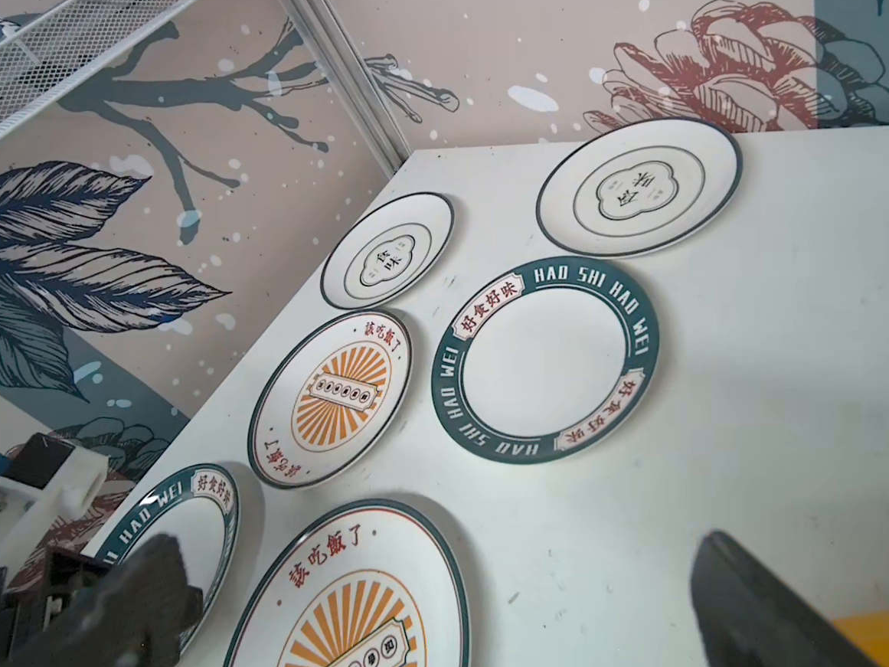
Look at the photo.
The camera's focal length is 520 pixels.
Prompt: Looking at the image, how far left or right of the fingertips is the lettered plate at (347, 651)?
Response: left: 6.0 centimetres

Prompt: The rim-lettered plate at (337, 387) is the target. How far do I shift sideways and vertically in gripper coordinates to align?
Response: left: 10.1 centimetres / down: 23.4 centimetres

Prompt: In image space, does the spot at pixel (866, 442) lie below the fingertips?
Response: no

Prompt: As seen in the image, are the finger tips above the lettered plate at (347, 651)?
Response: yes

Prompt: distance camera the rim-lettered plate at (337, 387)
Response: 50.0 centimetres

